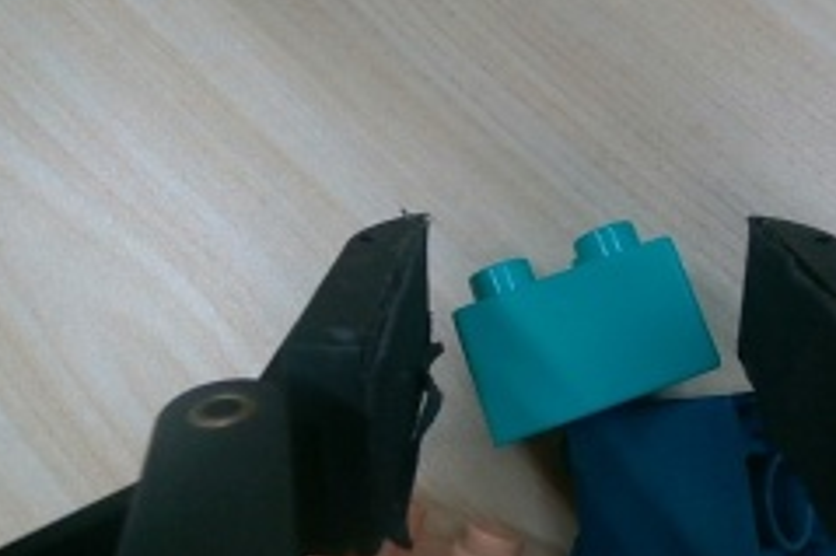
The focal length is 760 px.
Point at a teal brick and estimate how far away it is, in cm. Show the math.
Position in the image: (585, 330)
Opposite edges: (560, 270), (610, 408)
Span in pixels = sqrt((610 - 560)^2 + (408 - 270)^2) = 147 px
True span ≈ 1.9 cm
Depth = focal length * true span / span in pixels = 760 * 1.9 / 147 = 9.8 cm
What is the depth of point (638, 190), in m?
0.14
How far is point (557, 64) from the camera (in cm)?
14.2
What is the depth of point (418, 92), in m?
0.14
